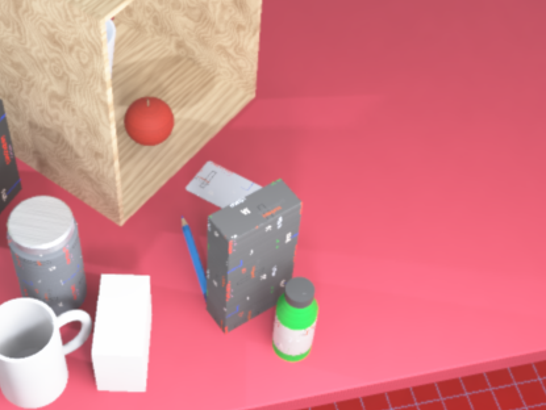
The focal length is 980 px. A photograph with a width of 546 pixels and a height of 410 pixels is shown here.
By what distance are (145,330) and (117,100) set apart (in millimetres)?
387

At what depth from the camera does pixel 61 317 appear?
3.224 feet

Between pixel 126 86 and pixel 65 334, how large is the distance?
0.375 meters

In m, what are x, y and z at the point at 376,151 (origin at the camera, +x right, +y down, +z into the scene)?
(0.132, -0.068, 1.258)

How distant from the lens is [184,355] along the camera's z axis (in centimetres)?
106.4

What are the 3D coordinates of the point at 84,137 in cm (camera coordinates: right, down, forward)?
(-20.7, -7.4, 107.1)

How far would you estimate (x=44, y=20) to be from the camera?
0.962m

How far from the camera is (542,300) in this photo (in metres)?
1.138

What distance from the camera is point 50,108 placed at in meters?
1.075

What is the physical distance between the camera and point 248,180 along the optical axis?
3.987 feet

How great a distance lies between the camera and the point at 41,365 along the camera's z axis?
957 millimetres

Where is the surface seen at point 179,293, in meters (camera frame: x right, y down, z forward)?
(-0.106, 0.101, 1.111)

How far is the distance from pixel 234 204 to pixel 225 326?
0.545 ft

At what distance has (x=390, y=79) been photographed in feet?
4.388

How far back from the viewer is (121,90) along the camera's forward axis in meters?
1.287
